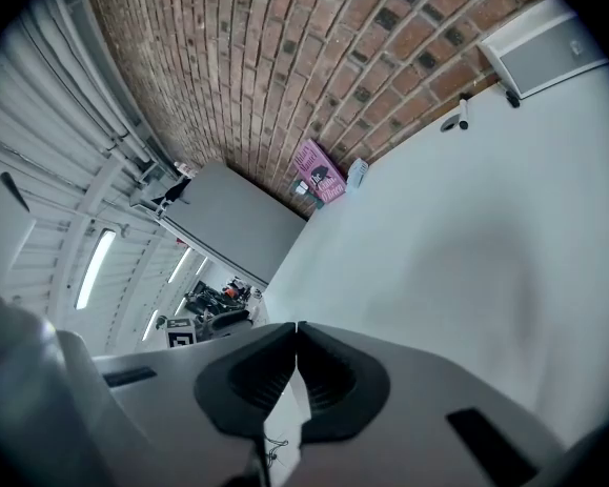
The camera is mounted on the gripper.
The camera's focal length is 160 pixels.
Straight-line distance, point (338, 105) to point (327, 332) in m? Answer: 0.542
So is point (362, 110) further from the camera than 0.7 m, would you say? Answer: No.
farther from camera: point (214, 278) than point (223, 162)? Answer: Yes.
